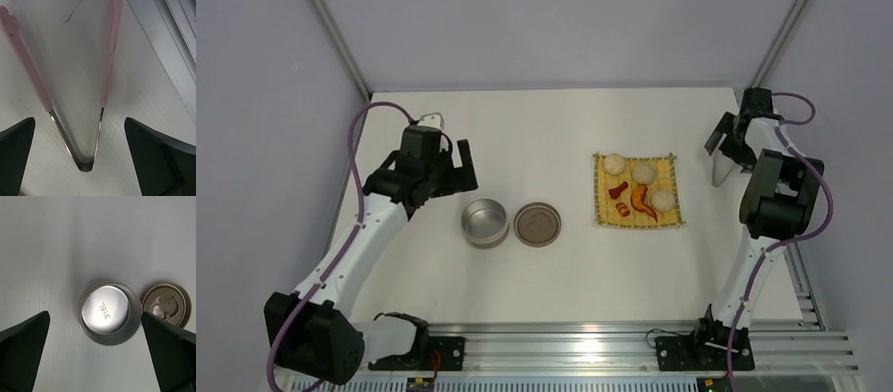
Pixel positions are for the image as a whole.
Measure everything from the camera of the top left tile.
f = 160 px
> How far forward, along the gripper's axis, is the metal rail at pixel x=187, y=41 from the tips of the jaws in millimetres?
Approx. 51 millimeters.
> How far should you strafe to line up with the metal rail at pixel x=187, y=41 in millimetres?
Right: 99 millimeters.
